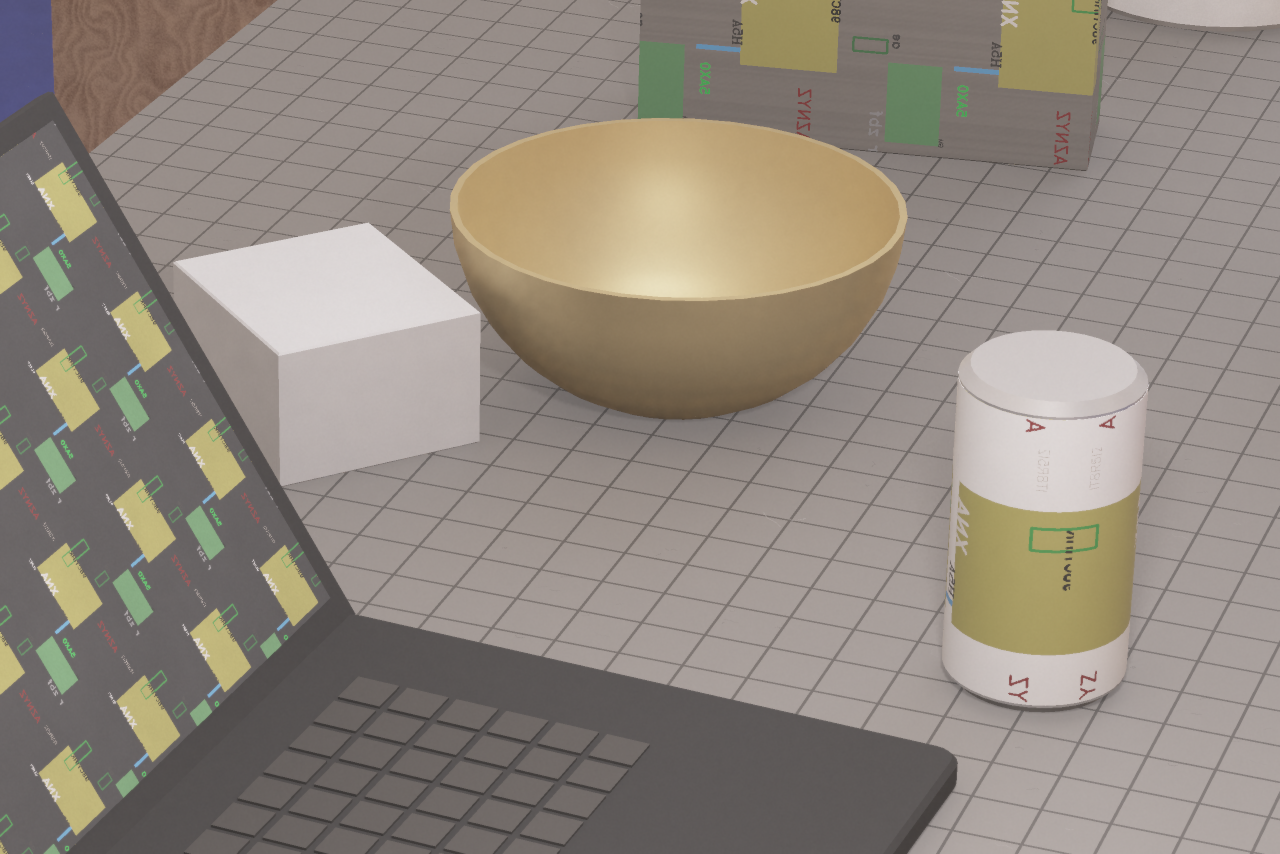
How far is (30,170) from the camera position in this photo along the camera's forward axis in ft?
5.334

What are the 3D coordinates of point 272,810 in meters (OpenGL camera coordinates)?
(-0.122, -0.128, -1.565)

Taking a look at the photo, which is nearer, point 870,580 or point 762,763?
point 762,763

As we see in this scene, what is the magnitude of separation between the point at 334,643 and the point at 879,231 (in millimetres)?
344

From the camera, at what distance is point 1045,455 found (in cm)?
161.1

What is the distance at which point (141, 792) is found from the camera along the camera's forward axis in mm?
1563

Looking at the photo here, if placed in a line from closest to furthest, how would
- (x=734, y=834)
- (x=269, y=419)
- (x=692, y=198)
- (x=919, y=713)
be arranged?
(x=734, y=834)
(x=919, y=713)
(x=269, y=419)
(x=692, y=198)

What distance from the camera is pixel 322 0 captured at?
227.1 centimetres

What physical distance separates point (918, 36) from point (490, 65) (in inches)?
8.82

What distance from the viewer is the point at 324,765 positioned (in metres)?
1.592

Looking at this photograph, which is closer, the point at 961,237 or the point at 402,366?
the point at 402,366

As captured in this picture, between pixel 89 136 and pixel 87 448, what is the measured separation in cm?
213.7

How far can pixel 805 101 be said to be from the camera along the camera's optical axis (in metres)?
2.111

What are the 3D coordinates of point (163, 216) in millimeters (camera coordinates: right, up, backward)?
(-206, 91, -2034)

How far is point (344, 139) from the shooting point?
2.116 m

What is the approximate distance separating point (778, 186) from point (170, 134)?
322mm

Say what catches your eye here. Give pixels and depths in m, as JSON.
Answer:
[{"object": "box", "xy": [336, 350], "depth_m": 1.791}, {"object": "can", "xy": [1043, 519], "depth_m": 1.622}]

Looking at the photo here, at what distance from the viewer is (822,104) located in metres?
2.110
